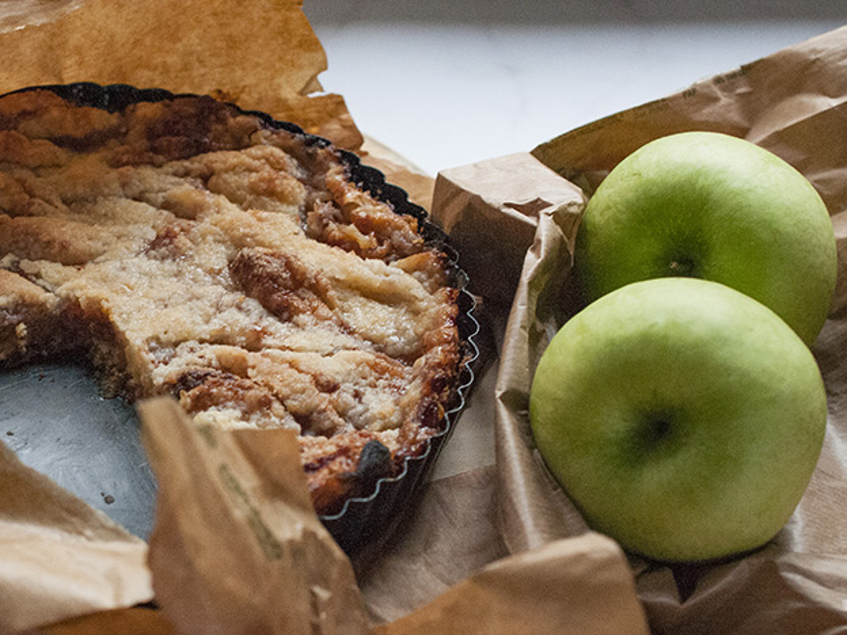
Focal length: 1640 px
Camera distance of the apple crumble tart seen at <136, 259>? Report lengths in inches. 20.2
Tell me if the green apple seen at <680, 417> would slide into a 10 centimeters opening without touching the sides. yes
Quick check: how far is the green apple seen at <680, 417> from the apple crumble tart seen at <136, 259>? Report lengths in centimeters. 18.1
